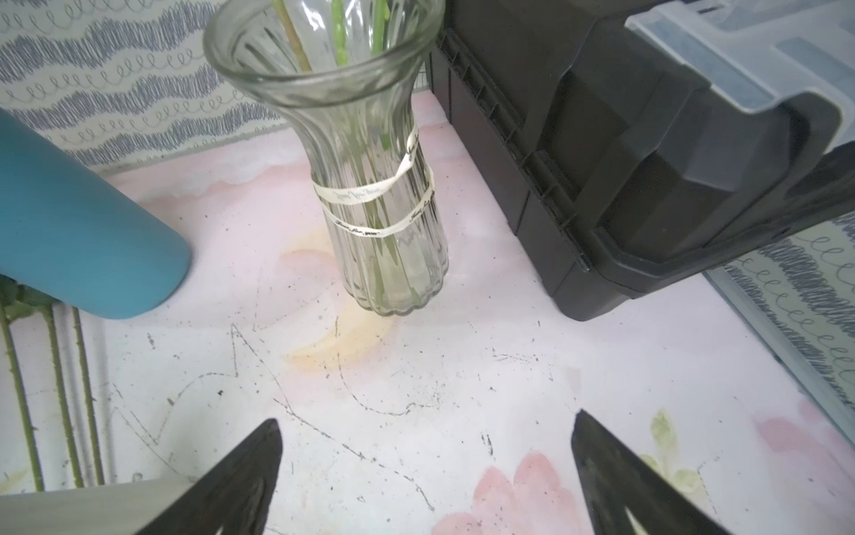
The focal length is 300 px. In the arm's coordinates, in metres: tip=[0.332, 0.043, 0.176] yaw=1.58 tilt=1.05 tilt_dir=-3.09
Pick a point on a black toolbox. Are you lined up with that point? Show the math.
Black toolbox: pixel (642, 183)
Spot straight below the gripper: (439, 456)
Error right in the picture ≈ 0.108 m
Error up in the picture ≈ 0.104 m
Picture right, in the arm's axes = (cos(yaw), sin(yaw)) = (cos(1.58), sin(1.58)) = (-0.009, 1.000)
Picture up, in the arm's axes = (-sin(yaw), cos(yaw)) = (-1.000, -0.009)
Move = error right × picture right + error up × picture up = 0.108 × (-0.009, 1.000) + 0.104 × (-1.000, -0.009) = (-0.105, 0.107) m
Goal = tip + move = (0.332, 0.043) + (-0.105, 0.107) = (0.227, 0.150) m
Distance to move = √((-0.105)² + 0.107²) = 0.150 m
Lined up (within 0.02 m)? 0.150 ≥ 0.02, so no
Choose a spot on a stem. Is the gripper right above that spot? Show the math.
Stem: pixel (78, 327)
Spot straight below the gripper: (439, 456)
Error right in the picture ≈ -0.353 m
Error up in the picture ≈ 0.097 m
Picture right, in the arm's axes = (cos(yaw), sin(yaw)) = (cos(1.58), sin(1.58)) = (-0.009, 1.000)
Picture up, in the arm's axes = (-sin(yaw), cos(yaw)) = (-1.000, -0.009)
Move = error right × picture right + error up × picture up = -0.353 × (-0.009, 1.000) + 0.097 × (-1.000, -0.009) = (-0.094, -0.354) m
Goal = tip + move = (0.332, 0.043) + (-0.094, -0.354) = (0.238, -0.311) m
Distance to move = √((-0.094)² + (-0.354)²) = 0.366 m
Lined up (within 0.02 m)? 0.366 ≥ 0.02, so no
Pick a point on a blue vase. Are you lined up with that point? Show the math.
Blue vase: pixel (84, 246)
Spot straight below the gripper: (439, 456)
Error right in the picture ≈ -0.273 m
Error up in the picture ≈ 0.126 m
Picture right, in the arm's axes = (cos(yaw), sin(yaw)) = (cos(1.58), sin(1.58)) = (-0.009, 1.000)
Picture up, in the arm's axes = (-sin(yaw), cos(yaw)) = (-1.000, -0.009)
Move = error right × picture right + error up × picture up = -0.273 × (-0.009, 1.000) + 0.126 × (-1.000, -0.009) = (-0.124, -0.274) m
Goal = tip + move = (0.332, 0.043) + (-0.124, -0.274) = (0.208, -0.231) m
Distance to move = √((-0.124)² + (-0.274)²) = 0.301 m
Lined up (within 0.02 m)? 0.301 ≥ 0.02, so no
